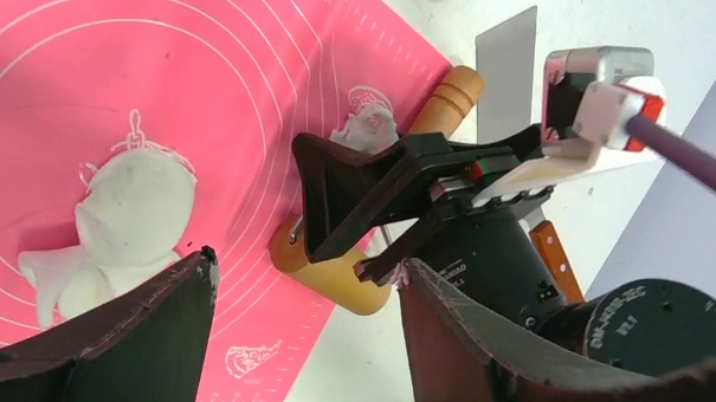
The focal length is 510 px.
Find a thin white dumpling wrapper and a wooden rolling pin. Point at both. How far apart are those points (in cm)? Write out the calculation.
Thin white dumpling wrapper: at (133, 214), depth ≈ 26.2 cm
Wooden rolling pin: at (328, 278), depth ≈ 32.2 cm
Gap across the image ≈ 10.8 cm
Depth gap = 32.2 - 26.2 = 6.0 cm
Distance = sqrt(gap across the image^2 + depth gap^2) = sqrt(10.8^2 + 6.0^2) = 12.4 cm
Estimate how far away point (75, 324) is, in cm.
9.2
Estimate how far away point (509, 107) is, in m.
0.435
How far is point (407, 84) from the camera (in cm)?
35.1
